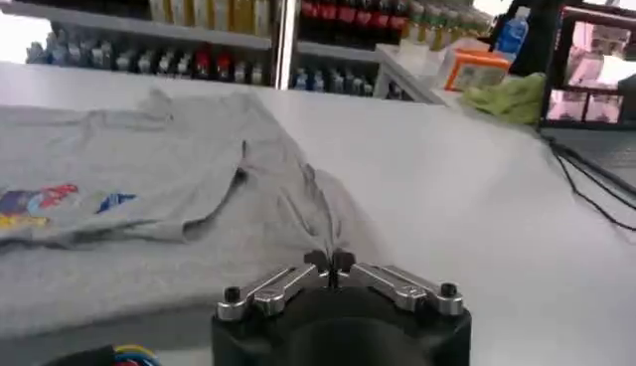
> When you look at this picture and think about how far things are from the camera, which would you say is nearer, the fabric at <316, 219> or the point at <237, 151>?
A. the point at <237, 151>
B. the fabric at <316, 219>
B
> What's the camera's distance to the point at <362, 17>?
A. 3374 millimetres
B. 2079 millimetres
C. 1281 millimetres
C
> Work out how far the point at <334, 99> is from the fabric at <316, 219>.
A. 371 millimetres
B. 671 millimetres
A
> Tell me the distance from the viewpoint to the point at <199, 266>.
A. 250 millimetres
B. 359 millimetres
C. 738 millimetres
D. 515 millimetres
A
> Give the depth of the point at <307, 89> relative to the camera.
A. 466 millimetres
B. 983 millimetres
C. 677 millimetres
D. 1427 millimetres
D
